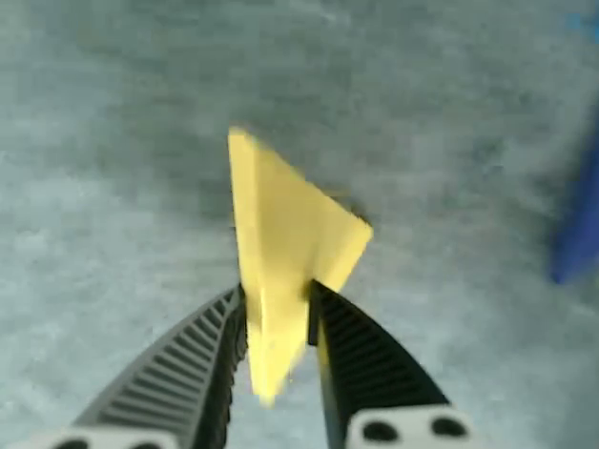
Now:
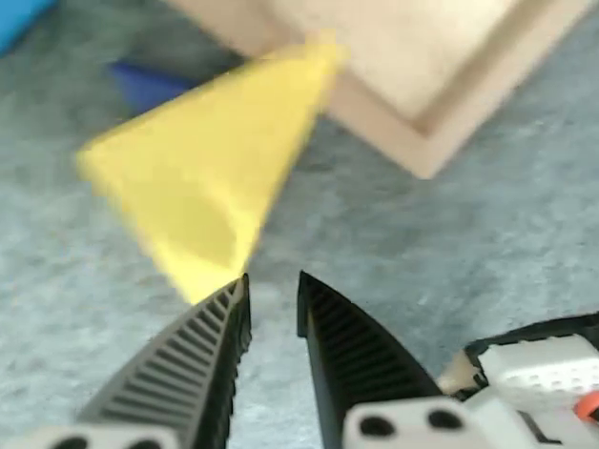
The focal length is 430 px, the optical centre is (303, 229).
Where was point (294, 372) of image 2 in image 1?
[506, 405]
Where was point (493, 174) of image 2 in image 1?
out of view
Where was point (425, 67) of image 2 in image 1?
out of view
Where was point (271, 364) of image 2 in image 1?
[497, 392]
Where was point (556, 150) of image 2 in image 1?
out of view
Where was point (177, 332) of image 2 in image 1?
on the gripper
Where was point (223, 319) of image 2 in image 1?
on the gripper
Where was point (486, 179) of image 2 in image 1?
out of view
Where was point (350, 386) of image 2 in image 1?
on the gripper
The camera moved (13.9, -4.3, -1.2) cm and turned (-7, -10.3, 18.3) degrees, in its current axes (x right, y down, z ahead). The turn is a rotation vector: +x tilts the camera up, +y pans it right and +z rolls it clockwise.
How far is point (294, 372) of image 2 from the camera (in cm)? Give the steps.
In image 1: (506, 405)
Lens distortion: small
Without the rotation = (506, 405) rotated by (7, 10.3, -18.3) degrees = (643, 274)
Disparity in x = 643 - 294 = 349 px
Pixels from centre = 643 - 303 = 340 px
Depth = (focal length · move right - pixels from centre · move ahead) / disparity = (430 · 13.9 - 340 · (-1.2)) / 349 = (5977 - (-408)) / 349 = 6385 / 349 = 18.3 cm
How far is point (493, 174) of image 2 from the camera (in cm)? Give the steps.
In image 1: out of view, so can't triangulate
Depth ≈ 14.9 cm
